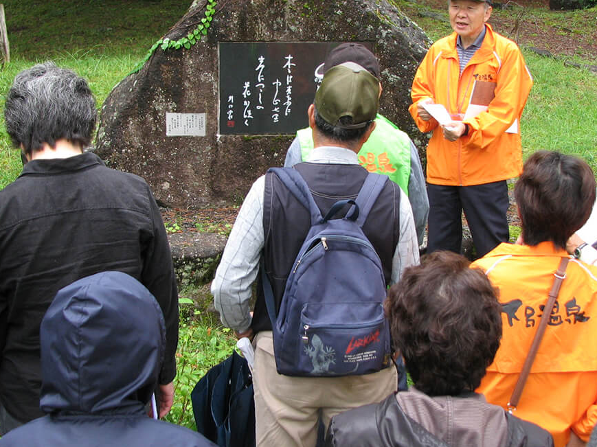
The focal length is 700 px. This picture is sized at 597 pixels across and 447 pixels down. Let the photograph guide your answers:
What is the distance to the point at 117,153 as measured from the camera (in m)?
5.31

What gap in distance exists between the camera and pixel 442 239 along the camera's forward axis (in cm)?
422

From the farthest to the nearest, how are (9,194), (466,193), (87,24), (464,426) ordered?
(87,24) → (466,193) → (9,194) → (464,426)

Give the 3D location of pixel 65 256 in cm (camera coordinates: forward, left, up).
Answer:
(219, 71, -10)

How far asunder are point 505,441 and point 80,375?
93 centimetres

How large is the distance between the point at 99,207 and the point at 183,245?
104 inches

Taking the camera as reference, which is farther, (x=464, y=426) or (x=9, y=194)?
(x=9, y=194)

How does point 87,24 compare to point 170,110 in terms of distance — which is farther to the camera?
point 87,24

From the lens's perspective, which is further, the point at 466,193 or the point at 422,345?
the point at 466,193

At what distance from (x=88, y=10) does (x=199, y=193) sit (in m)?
10.2

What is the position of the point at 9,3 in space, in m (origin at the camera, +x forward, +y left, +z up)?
(14.89, 6.02, 4.60)

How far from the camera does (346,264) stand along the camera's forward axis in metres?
2.05

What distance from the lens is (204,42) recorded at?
16.9ft

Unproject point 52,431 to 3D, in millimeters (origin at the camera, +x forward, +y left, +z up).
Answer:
(1564, 536, -455)

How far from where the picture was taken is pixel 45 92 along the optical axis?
7.32 ft

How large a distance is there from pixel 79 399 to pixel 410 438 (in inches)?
28.5

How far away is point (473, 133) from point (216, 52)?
222 centimetres

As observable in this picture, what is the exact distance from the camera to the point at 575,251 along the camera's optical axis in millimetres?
2374

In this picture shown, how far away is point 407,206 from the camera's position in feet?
7.66

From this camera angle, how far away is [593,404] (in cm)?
209

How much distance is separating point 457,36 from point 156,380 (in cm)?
296

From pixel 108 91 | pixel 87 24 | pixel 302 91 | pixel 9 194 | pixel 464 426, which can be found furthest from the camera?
pixel 87 24

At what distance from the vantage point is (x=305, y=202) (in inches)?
85.6
